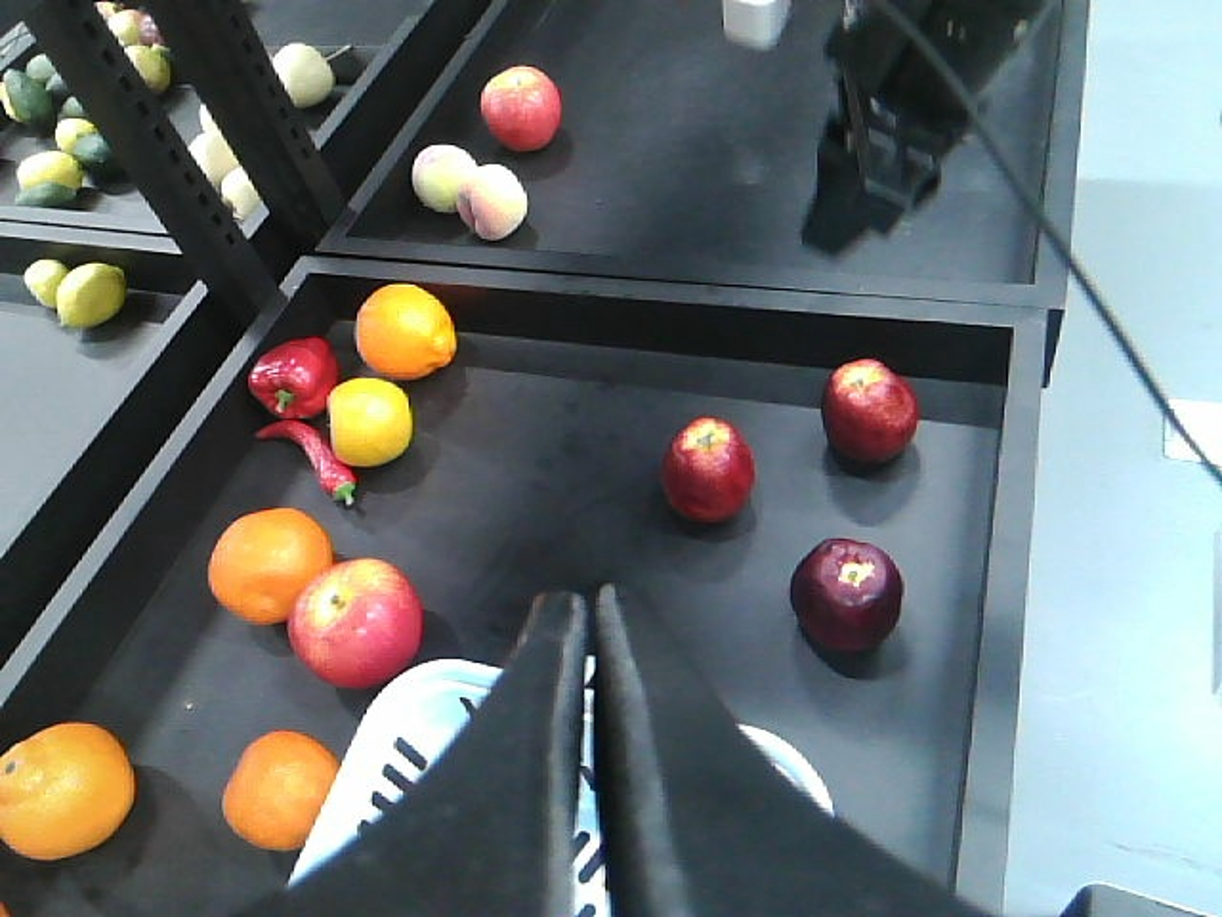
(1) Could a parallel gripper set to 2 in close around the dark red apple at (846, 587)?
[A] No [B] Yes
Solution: A
